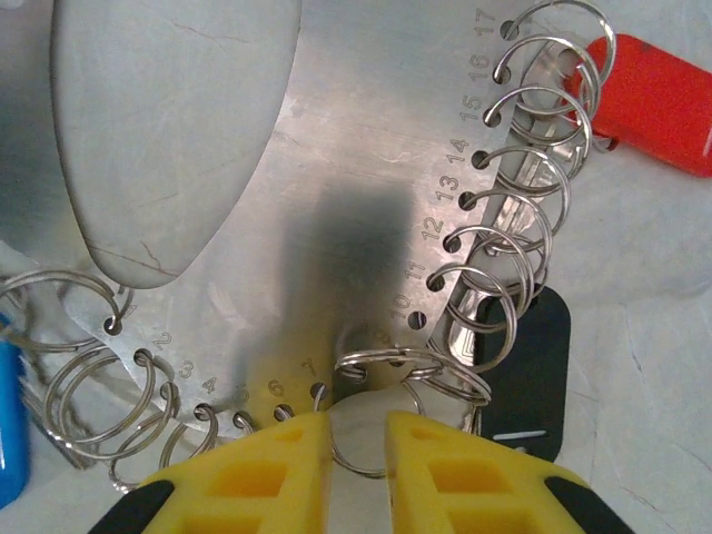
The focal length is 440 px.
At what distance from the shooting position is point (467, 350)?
10.5 centimetres

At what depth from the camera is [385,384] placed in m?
0.10

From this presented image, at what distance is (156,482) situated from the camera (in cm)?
6.4

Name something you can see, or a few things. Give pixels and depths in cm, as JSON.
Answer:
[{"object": "black tag", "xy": [534, 368], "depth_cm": 10.3}]

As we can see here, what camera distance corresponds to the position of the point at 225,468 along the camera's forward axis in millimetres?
70

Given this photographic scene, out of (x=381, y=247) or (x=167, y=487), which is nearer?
(x=167, y=487)

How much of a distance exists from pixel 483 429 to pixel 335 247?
0.06 metres

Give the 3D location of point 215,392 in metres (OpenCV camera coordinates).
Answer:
(-0.032, 0.029, 0.103)

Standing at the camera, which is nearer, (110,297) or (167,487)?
(167,487)

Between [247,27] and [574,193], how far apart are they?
84 millimetres

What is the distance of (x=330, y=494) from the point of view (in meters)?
0.11

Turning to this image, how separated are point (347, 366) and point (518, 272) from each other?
1.75 inches

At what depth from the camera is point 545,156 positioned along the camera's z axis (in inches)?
4.01

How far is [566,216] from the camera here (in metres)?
0.10

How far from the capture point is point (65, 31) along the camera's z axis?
9.4 centimetres

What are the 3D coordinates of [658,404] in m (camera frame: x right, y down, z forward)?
(0.077, 0.034, 0.109)

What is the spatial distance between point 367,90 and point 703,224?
3.44 inches

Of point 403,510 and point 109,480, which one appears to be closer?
point 403,510
